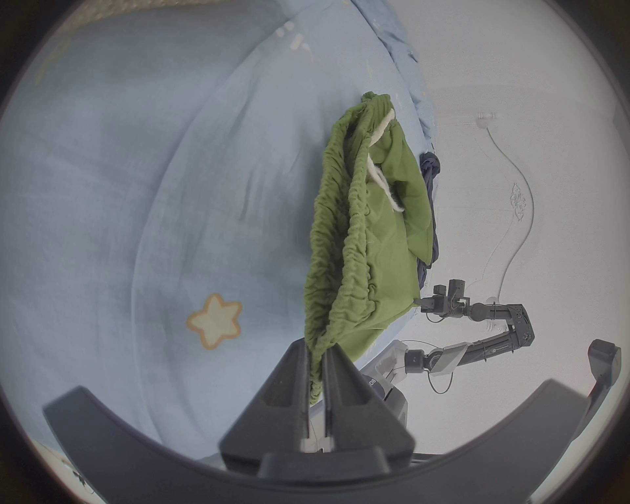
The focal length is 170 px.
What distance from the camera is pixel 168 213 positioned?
0.220 feet

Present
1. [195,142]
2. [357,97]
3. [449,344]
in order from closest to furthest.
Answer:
[195,142]
[357,97]
[449,344]

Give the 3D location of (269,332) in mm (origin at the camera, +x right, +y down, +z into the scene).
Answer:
(-35, 62, 122)

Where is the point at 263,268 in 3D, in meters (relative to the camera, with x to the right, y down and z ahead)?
(-0.036, 0.012, 0.115)

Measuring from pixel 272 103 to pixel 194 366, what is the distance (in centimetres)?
18.7

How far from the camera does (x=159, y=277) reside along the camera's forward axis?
6.6cm

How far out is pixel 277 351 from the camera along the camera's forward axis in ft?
0.424

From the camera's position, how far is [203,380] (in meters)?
0.082

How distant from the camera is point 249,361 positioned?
10.9cm

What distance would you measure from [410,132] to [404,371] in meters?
0.787

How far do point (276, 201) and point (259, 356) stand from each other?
11.8 cm

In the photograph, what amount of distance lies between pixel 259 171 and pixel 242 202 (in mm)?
25

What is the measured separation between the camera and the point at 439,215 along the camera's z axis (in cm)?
87.9

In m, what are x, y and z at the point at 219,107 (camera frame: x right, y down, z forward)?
(-0.058, -0.087, 0.074)

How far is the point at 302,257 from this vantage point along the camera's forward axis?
14.3 centimetres

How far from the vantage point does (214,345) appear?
0.292 ft

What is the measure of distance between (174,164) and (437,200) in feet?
3.972

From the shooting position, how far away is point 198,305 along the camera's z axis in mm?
82

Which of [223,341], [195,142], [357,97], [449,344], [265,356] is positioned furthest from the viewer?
[449,344]

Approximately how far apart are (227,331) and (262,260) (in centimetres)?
5.3

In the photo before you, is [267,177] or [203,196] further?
[267,177]

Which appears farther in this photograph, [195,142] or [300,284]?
[300,284]

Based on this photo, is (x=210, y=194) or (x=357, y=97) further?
(x=357, y=97)
